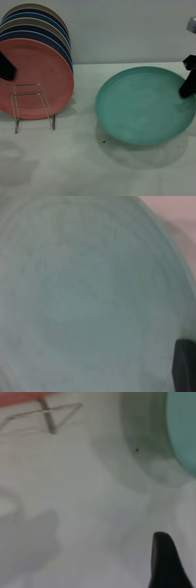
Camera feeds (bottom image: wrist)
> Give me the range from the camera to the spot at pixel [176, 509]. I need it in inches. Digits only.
15.4
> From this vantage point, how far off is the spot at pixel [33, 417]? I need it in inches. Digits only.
11.7
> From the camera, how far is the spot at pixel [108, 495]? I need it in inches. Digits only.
13.3
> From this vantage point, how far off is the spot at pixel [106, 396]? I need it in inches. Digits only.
13.6
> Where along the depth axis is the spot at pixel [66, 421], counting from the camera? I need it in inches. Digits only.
12.4
